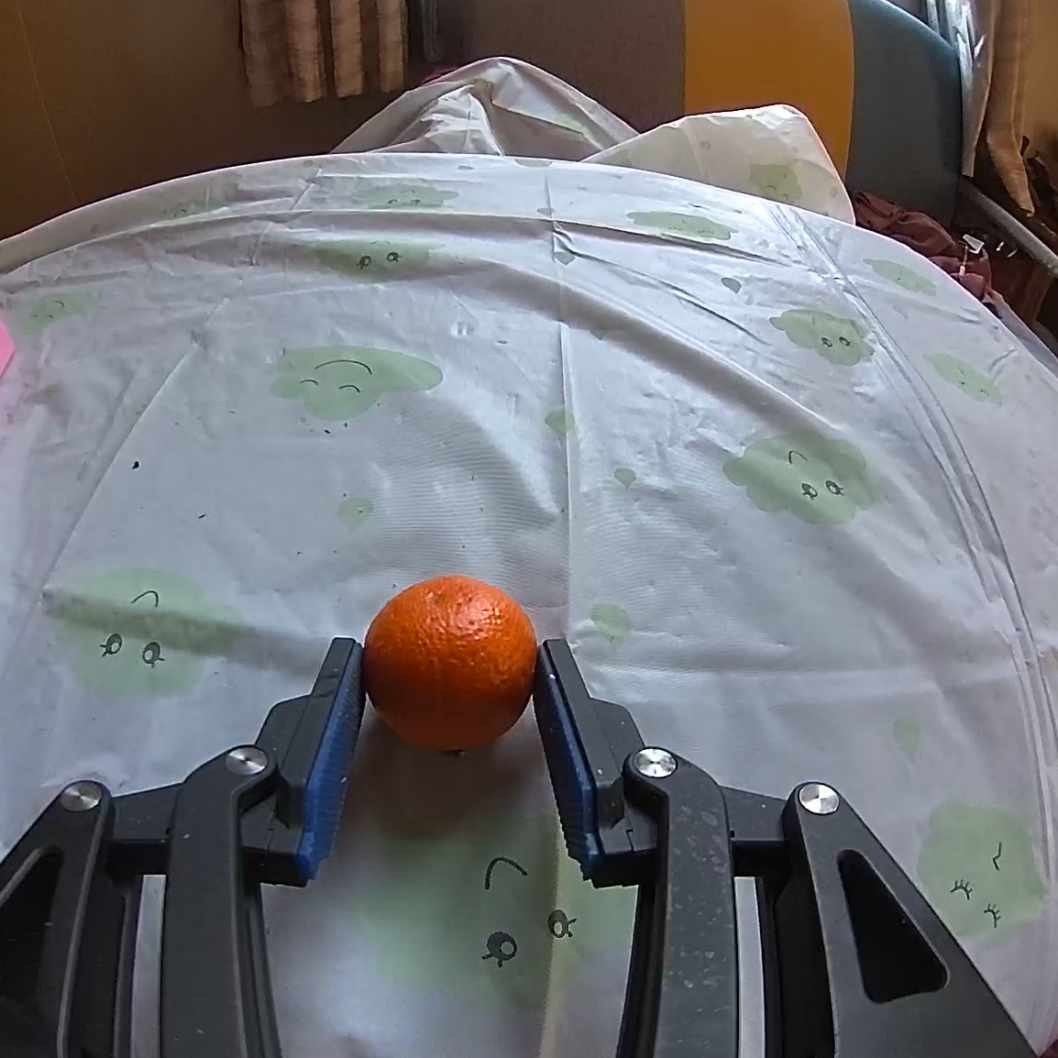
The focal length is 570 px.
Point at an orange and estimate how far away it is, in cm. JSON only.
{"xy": [448, 650], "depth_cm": 10.8}
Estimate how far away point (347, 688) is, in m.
0.103
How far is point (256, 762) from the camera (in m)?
0.077
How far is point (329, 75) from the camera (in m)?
0.787
